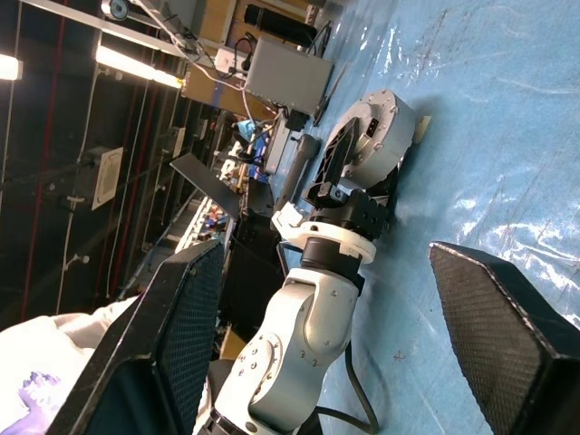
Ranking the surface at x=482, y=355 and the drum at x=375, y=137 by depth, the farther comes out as the drum at x=375, y=137.
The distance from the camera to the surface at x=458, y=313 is 9 centimetres.
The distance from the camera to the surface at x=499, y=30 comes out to 23 centimetres.
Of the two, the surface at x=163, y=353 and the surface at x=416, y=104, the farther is the surface at x=416, y=104.
